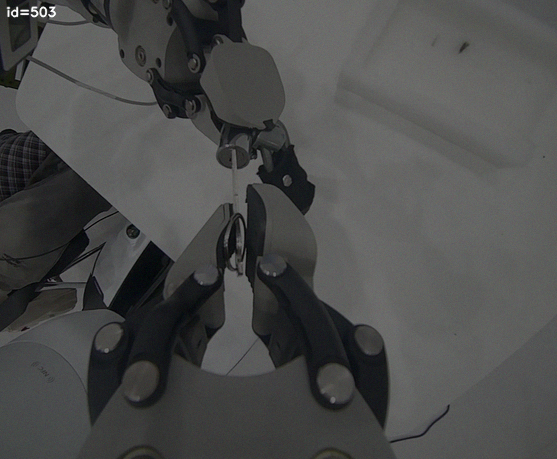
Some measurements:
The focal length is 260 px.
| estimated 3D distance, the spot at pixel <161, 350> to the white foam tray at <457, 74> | 448 millimeters |
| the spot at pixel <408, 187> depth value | 389 millimeters |
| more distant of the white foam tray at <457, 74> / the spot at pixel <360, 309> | The spot at pixel <360, 309> |
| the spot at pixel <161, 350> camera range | 65 millimeters |
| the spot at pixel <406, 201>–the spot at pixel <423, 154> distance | 72 millimeters |
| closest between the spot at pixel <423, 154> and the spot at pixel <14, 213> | The spot at pixel <423, 154> |
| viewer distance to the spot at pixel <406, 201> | 394 millimeters |
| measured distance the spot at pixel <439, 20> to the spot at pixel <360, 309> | 426 millimeters |
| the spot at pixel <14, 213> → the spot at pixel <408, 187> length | 862 millimeters |
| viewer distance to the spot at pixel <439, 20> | 314 millimeters |
